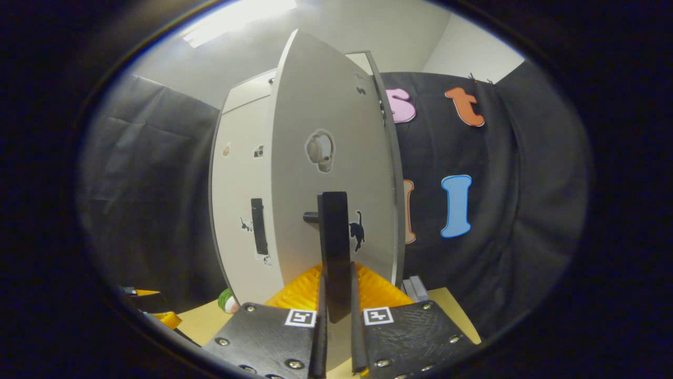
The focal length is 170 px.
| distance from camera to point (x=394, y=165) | 31.0 cm |
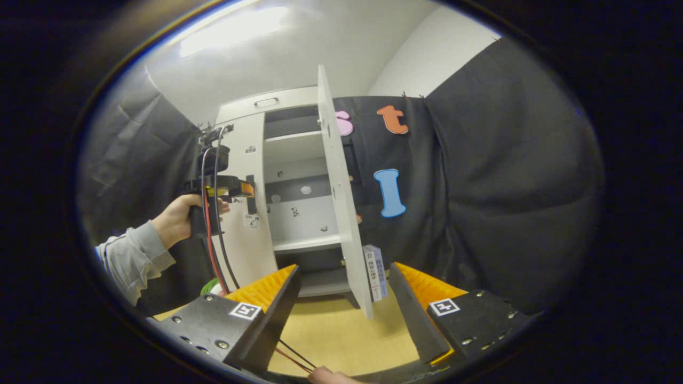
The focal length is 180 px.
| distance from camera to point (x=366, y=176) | 98.0 cm |
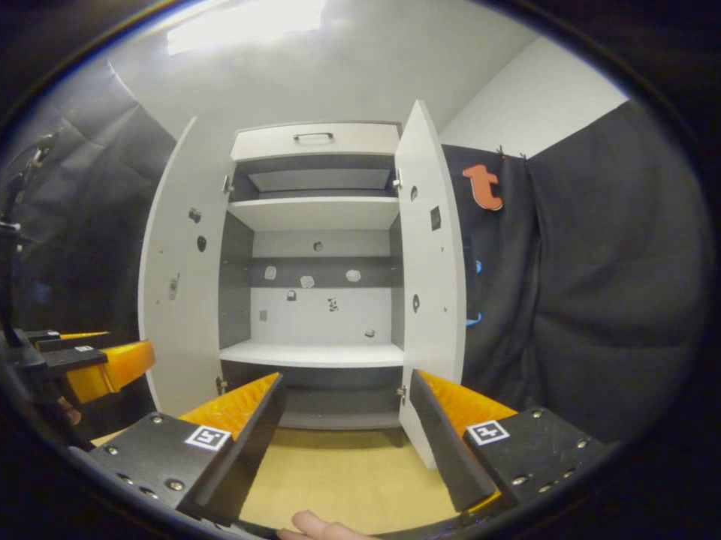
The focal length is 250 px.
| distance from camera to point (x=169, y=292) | 30.6 cm |
